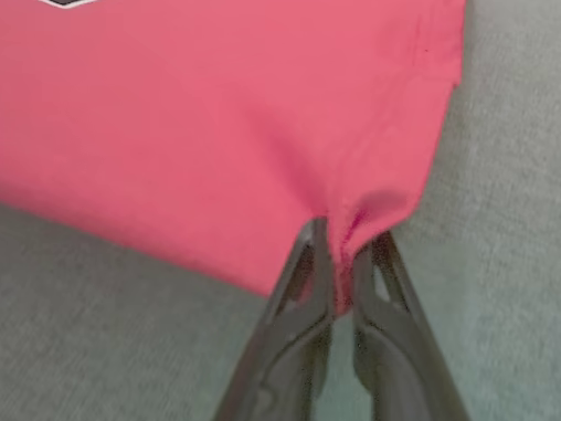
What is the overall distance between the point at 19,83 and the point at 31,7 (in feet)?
0.17

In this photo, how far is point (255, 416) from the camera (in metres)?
0.07

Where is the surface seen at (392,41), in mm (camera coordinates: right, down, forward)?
(47, -70, 220)

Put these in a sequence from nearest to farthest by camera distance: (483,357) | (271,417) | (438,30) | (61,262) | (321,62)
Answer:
(271,417) < (483,357) < (61,262) < (321,62) < (438,30)

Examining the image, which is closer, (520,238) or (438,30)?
(520,238)

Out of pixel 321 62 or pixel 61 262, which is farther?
pixel 321 62

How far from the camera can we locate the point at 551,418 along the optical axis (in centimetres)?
15.0

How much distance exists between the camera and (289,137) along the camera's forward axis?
169 millimetres

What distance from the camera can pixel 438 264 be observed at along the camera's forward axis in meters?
0.17

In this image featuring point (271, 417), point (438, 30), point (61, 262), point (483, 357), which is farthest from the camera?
point (438, 30)

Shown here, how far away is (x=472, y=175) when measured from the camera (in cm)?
19.5

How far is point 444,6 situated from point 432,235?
12.6 centimetres

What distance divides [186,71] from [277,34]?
4.3 centimetres

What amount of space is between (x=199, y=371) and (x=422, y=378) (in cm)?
10.5

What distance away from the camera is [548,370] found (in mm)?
157

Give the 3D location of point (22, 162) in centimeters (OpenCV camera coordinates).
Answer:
(-7.1, -1.3, 15.7)

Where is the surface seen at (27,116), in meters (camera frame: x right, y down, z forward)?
(-0.076, -0.029, 0.171)

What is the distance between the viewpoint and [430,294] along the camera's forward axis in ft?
0.56

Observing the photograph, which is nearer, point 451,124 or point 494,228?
point 494,228

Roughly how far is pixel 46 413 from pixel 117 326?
29mm

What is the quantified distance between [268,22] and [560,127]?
0.13 meters

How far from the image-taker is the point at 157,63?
19.9 cm

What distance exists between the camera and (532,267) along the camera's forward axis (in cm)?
17.4
